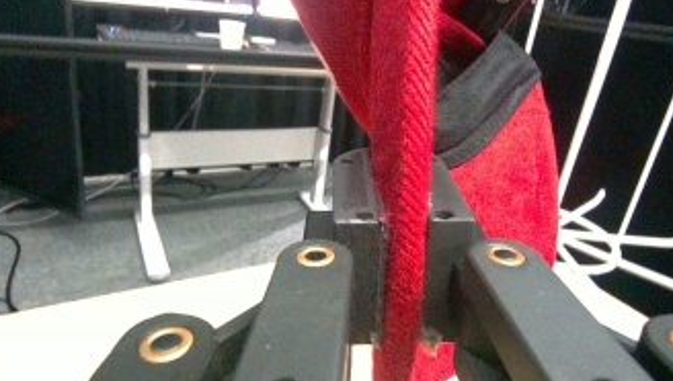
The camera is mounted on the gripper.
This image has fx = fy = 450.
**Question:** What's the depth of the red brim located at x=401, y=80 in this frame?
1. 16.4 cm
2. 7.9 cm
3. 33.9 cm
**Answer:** 2

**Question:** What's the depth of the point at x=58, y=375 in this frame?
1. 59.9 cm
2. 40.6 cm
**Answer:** 2

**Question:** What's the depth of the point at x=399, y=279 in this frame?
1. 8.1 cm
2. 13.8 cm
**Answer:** 1

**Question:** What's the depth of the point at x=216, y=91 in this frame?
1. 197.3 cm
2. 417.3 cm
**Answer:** 1

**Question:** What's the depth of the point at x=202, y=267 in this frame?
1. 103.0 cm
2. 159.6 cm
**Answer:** 2

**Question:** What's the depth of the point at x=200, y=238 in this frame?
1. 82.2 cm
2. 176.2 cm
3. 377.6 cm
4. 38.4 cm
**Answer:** 2

